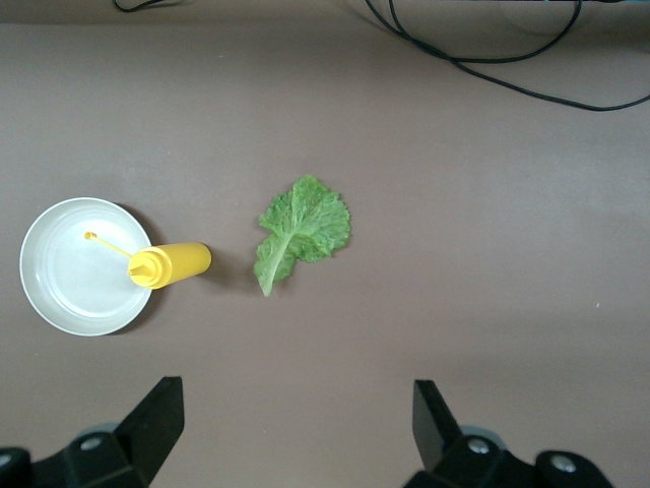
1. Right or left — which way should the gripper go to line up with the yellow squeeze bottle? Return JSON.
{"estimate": "left"}
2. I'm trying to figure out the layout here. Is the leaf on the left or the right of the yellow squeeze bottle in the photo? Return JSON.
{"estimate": "right"}
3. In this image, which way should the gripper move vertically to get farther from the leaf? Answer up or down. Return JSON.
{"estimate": "down"}
